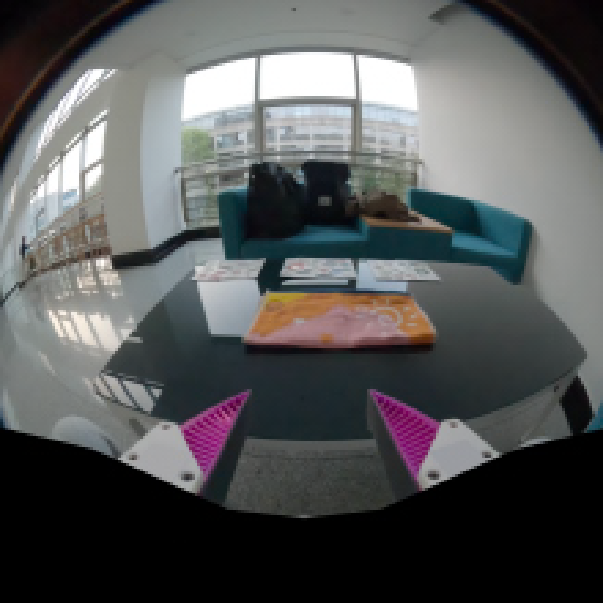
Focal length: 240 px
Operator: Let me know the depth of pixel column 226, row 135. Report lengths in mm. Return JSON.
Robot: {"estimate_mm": 2503}
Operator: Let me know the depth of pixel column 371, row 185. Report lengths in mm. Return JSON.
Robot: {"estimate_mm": 2670}
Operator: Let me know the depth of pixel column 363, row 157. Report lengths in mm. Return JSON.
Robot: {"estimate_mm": 2516}
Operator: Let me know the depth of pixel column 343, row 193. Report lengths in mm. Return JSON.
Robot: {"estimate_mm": 1366}
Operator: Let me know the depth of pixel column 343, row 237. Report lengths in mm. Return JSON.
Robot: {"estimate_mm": 1130}
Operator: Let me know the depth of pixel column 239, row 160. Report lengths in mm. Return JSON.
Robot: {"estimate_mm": 2667}
